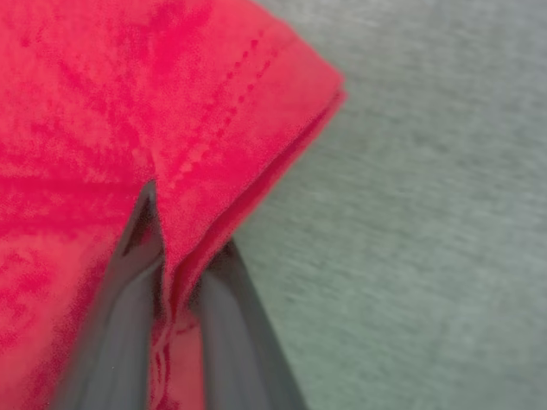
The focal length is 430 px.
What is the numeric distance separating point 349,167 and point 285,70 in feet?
0.087

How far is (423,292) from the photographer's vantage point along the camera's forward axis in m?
0.110

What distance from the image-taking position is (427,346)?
113 millimetres

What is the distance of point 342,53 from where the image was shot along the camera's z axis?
0.097m

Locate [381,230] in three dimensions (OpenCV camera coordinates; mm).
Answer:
(24, 5, 106)

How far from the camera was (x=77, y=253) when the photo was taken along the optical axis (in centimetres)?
10.0

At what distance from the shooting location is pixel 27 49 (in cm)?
9.1

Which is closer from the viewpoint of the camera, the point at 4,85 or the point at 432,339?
the point at 4,85

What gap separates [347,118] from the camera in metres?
0.100

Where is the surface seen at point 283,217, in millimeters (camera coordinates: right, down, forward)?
(2, 3, 104)

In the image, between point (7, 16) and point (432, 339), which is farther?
point (432, 339)

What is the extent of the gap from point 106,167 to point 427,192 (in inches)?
2.92

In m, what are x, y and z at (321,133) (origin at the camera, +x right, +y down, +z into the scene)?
(0.011, -0.017, 0.100)

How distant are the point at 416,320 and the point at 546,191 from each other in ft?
0.133

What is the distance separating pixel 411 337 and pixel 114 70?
9.5cm

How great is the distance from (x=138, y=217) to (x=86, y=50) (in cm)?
4.4

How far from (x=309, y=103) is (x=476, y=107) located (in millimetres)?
36

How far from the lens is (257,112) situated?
0.301ft

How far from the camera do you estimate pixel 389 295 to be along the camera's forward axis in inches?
4.32

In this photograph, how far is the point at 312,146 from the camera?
0.330 ft

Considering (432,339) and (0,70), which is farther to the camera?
(432,339)
